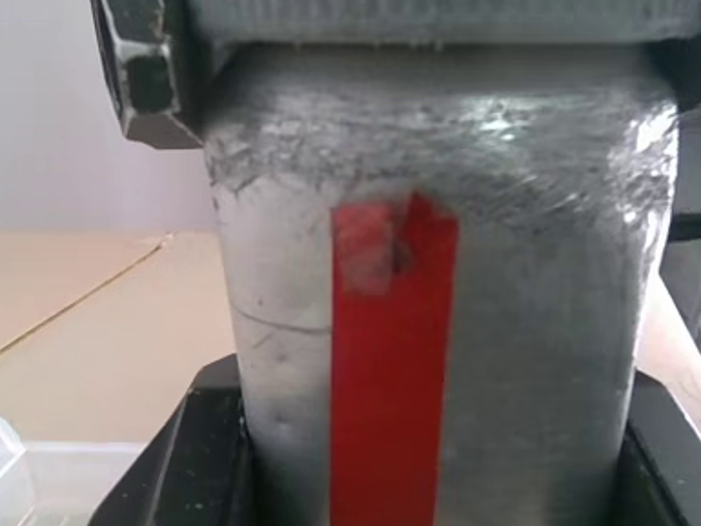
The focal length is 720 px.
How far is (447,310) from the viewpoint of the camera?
5.8cm

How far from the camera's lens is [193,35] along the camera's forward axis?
6.2 cm

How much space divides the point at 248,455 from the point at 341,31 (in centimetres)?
4.1

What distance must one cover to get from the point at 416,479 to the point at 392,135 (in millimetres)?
29

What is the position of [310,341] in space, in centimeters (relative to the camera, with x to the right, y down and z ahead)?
(-0.3, 0.7, 6.2)

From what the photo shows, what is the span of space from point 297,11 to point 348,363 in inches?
1.09

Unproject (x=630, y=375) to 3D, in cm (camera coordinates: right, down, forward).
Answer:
(2.6, 1.1, 6.7)

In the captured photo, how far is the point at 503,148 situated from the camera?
0.057 metres

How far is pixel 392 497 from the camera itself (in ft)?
0.202

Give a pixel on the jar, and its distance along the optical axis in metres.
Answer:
(430, 379), 0.058 metres

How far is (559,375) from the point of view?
61 mm

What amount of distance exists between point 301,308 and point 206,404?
0.77 inches

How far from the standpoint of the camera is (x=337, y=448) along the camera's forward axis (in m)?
0.060

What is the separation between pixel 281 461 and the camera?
0.226ft

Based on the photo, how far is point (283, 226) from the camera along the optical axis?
61mm
